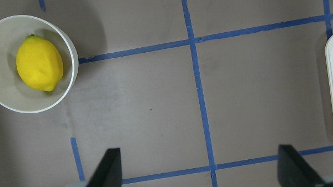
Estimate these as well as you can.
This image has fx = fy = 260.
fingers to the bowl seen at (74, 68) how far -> It measures 11.4 in.
